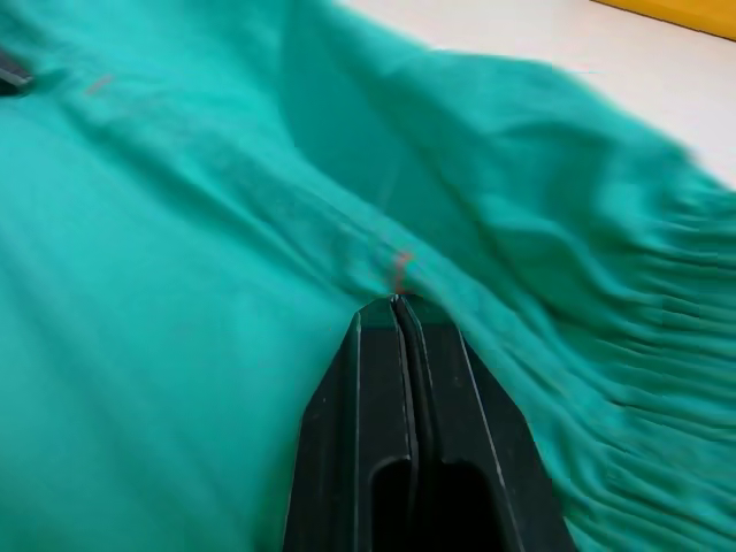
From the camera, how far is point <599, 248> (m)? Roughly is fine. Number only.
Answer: 0.10
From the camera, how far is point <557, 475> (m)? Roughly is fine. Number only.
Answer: 0.08
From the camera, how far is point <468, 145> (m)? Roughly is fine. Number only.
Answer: 0.11
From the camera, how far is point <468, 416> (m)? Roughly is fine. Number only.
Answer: 0.06
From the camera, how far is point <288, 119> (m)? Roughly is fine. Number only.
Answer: 0.13
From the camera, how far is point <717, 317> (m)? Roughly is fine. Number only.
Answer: 0.09
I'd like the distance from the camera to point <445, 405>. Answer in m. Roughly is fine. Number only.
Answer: 0.06
